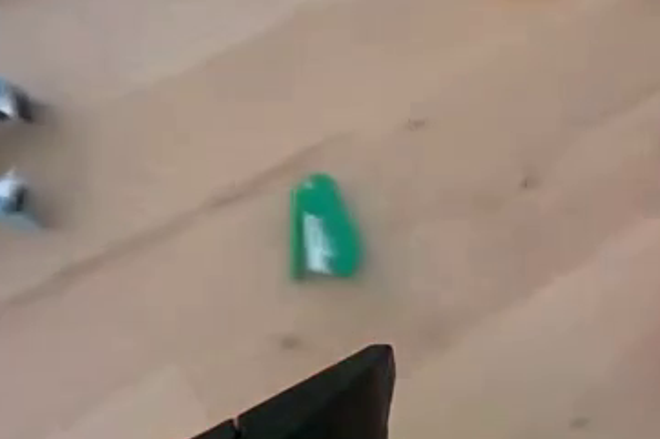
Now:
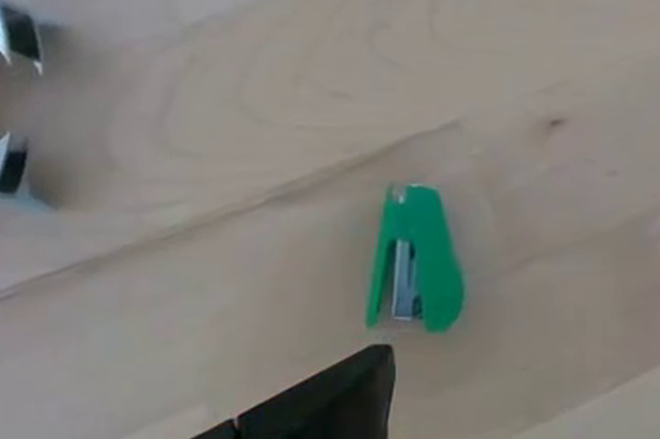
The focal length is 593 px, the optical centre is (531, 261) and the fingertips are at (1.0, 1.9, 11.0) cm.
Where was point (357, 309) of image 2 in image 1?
[282, 271]
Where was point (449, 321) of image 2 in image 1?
[354, 271]
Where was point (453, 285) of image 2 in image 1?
[353, 244]
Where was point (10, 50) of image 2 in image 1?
[17, 115]
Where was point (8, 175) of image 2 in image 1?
[13, 202]
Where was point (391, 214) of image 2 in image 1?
[300, 196]
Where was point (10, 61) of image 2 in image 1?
[17, 123]
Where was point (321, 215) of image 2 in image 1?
[250, 209]
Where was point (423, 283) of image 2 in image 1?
[329, 244]
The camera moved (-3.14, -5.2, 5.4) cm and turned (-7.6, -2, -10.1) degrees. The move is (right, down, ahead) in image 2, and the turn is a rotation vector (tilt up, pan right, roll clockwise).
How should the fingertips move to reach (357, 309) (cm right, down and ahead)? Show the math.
Match in image 1: (282, 271)
Lens distortion: small
Without the rotation = (282, 271) rotated by (7.6, 2, 10.1) degrees = (312, 151)
Shift in y = 151 - 309 = -158 px
Pixels from centre = 151 - 261 = -110 px
Depth = (focal length * move down - pixels from centre * move ahead) / shift = (593 * (-5.2) - (-110) * 5.4) / (-158) = (-3083.6 - (-594)) / (-158) = -2489.6 / (-158) = 15.8 cm
Right of the camera = (x - centre x) * depth / focal length = (357 - 531) * 15.8 / 593 = -4.6 cm
Down from the camera = (y - centre y) * depth / focal length = (309 - 261) * 15.8 / 593 = 1.3 cm
Offset = (right, down, depth) - fingertips = (-4.6, 1.3, 15.8) - (1.0, 1.9, 11.0) = (-5.6, -0.6, 4.8) cm
Between the fingers? no
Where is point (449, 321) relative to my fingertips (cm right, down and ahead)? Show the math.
Match in image 1: (354, 271)
Lens distortion: small
Without the rotation = (354, 271) rotated by (7.6, 2, 10.1) degrees = (383, 163)
Shift in y = 163 - 321 = -158 px
Pixels from centre = 163 - 261 = -98 px
Depth = (focal length * move down - pixels from centre * move ahead) / shift = (593 * (-5.2) - (-98) * 5.4) / (-158) = (-3083.6 - (-529.2)) / (-158) = -2554.4 / (-158) = 16.2 cm
Right of the camera = (x - centre x) * depth / focal length = (449 - 531) * 16.2 / 593 = -2.2 cm
Down from the camera = (y - centre y) * depth / focal length = (321 - 261) * 16.2 / 593 = 1.6 cm
Offset = (right, down, depth) - fingertips = (-2.2, 1.6, 16.2) - (1.0, 1.9, 11.0) = (-3.2, -0.3, 5.2) cm
Between the fingers? no
